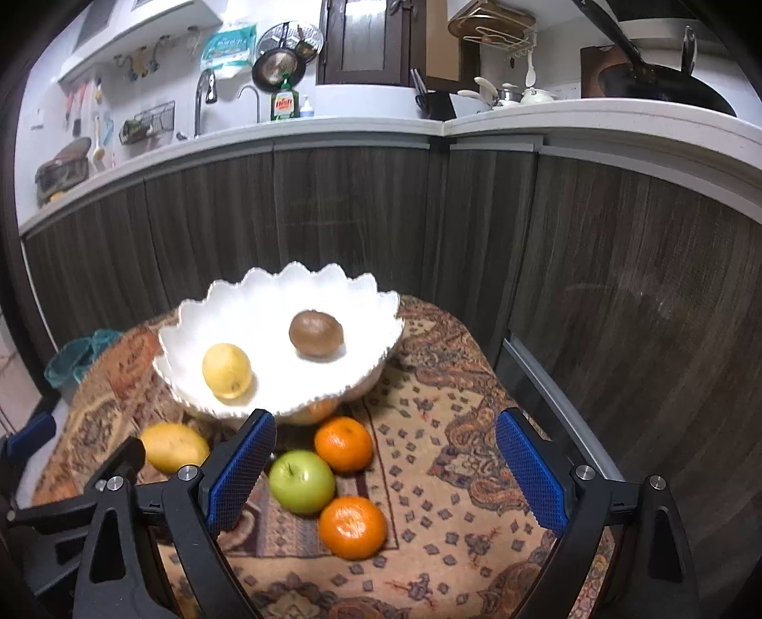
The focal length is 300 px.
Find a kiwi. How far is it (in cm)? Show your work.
Pixel: (315, 334)
Edge pixels: (289, 334), (343, 334)
Size in the image = 343 - 289 = 54 px
Actual size ≈ 6.3 cm
Distance from the camera = focal length * actual size / size in the image = 300 * 6.3 / 54 = 35.0 cm
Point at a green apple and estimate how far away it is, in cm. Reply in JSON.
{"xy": [303, 484], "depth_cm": 17.4}
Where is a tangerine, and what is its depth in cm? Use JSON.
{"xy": [350, 525], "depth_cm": 15.4}
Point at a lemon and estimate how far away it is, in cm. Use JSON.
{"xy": [226, 368], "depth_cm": 25.4}
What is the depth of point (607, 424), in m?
0.27
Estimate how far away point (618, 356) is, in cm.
25.6
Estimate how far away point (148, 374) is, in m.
0.29
